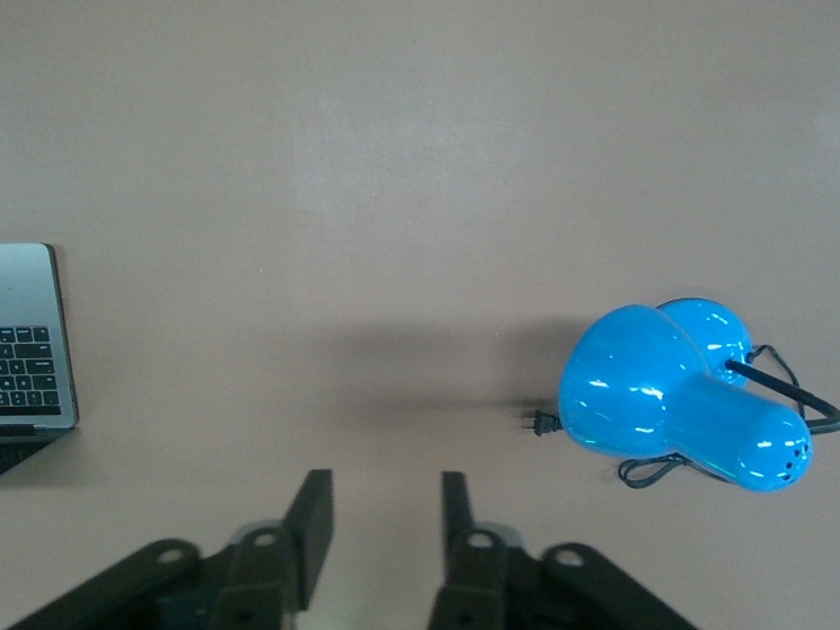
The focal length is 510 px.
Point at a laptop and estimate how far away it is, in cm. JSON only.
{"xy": [40, 414], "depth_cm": 57.6}
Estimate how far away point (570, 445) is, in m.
0.589
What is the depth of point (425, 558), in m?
0.615
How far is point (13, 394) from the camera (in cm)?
57.2
